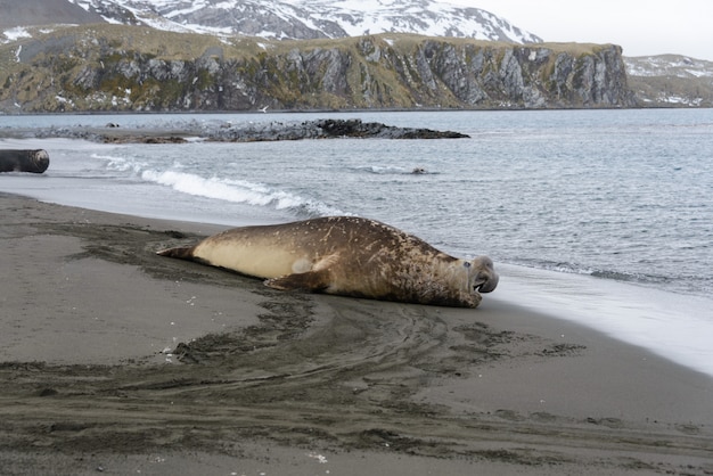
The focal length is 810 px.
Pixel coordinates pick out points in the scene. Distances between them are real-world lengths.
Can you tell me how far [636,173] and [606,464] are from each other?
29273 mm

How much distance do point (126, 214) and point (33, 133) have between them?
2267 inches

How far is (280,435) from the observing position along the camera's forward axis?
406 centimetres

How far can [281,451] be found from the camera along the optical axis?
12.6ft

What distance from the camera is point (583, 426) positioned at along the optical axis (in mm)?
4590

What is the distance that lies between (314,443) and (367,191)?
19.7 m

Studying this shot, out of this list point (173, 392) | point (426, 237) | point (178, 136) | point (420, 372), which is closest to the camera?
point (173, 392)

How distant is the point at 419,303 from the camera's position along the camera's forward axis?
838cm

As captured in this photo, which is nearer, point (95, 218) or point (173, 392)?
point (173, 392)

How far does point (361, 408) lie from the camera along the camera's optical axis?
4.61 meters

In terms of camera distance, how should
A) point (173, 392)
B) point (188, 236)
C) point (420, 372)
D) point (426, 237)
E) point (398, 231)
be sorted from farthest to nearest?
1. point (426, 237)
2. point (188, 236)
3. point (398, 231)
4. point (420, 372)
5. point (173, 392)

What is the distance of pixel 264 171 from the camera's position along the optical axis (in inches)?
1217

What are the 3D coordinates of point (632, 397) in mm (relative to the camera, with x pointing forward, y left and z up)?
(5238, -1780, -1031)

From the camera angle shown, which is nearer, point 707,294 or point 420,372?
point 420,372

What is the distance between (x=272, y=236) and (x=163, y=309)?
8.78ft

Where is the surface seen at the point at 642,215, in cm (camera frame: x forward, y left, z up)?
(1798, -634, 49)

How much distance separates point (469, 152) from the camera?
48.7 metres

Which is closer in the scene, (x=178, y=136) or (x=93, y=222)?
(x=93, y=222)

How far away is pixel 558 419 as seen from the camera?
4.70 m

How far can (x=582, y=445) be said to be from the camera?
14.0 ft

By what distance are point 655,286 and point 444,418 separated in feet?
21.4

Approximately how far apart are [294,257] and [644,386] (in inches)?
173

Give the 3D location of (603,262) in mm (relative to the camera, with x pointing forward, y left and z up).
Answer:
(12031, -3649, -362)
